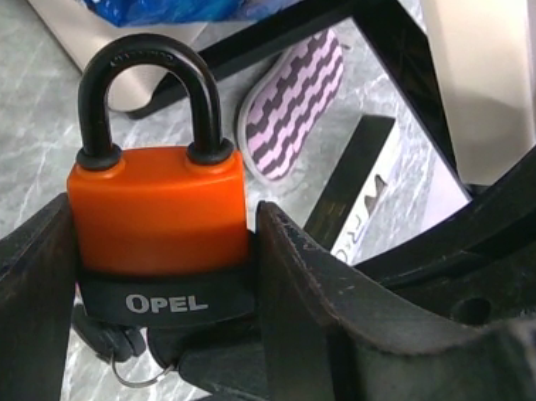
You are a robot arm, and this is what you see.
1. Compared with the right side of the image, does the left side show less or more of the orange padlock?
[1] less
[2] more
2
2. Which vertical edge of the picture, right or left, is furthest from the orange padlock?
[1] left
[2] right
2
